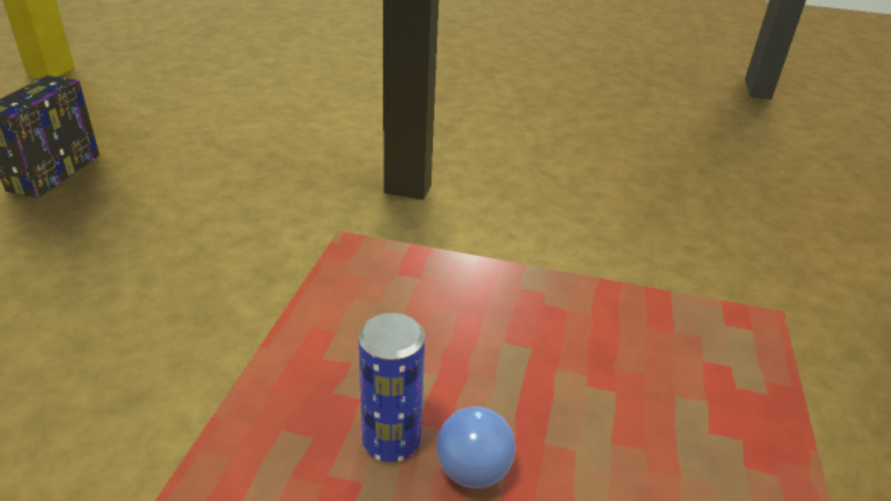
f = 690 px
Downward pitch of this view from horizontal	36°
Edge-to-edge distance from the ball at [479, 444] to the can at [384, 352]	2.0cm
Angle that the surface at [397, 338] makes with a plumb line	90°
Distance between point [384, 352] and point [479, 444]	10.9cm
